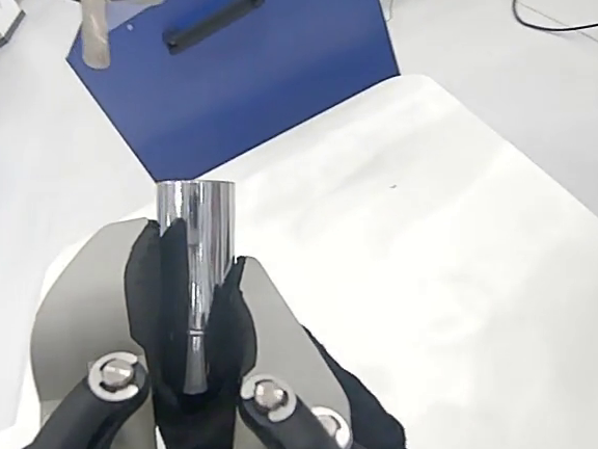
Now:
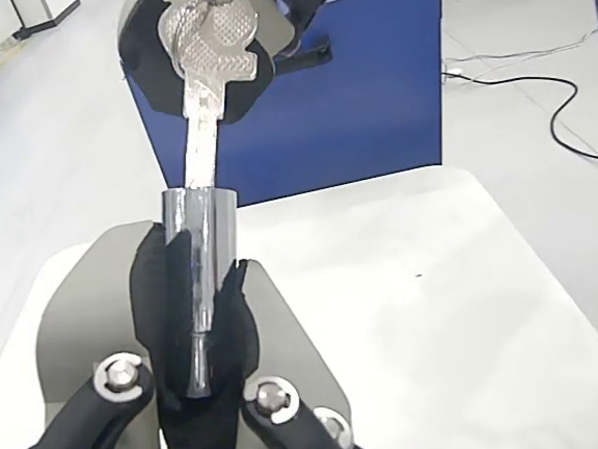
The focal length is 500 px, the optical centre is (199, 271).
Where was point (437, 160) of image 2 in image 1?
[395, 71]
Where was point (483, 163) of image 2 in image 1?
[450, 64]
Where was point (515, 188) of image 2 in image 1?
[490, 82]
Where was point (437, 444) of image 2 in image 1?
[437, 333]
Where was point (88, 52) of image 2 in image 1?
[44, 60]
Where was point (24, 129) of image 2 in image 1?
[2, 151]
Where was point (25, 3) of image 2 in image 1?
out of view
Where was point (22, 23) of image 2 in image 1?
out of view
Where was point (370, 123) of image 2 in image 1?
[318, 53]
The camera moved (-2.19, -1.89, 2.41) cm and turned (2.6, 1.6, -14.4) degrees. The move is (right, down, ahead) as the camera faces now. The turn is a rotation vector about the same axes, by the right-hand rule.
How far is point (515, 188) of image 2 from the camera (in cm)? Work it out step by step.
Same point in image 1: (490, 82)
Lens distortion: too large to triangulate
Estimated depth ≈ 151.6 cm
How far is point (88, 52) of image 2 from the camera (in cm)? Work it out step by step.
Same point in image 1: (44, 60)
Lens distortion: small
Without the rotation = (44, 60) rotated by (-2.6, -1.6, 14.4) degrees = (86, 52)
Disparity in x = 86 - 88 = -2 px, too small to triangulate
Estimated depth ≈ 430.2 cm
